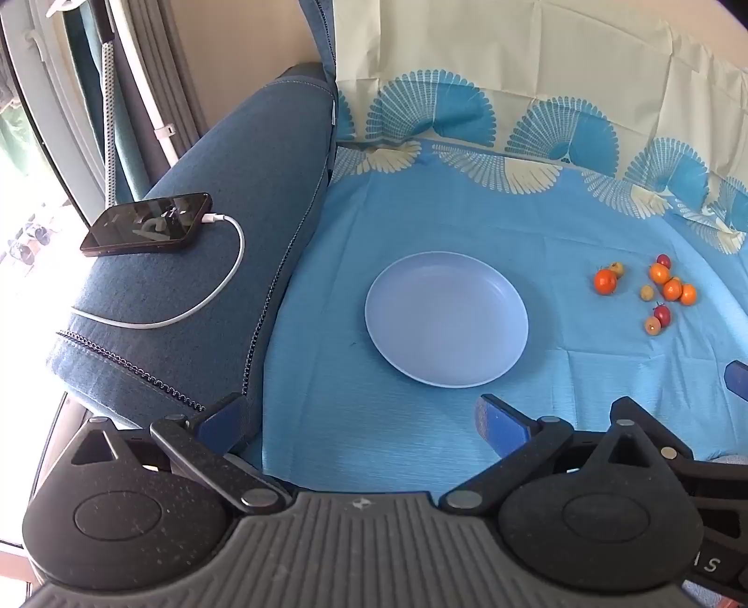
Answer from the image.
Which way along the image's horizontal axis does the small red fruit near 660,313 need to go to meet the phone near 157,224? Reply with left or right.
Left.
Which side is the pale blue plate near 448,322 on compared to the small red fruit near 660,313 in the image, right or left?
Left.
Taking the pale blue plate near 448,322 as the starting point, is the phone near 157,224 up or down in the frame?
Up.
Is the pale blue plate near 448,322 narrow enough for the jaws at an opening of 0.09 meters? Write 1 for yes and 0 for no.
0
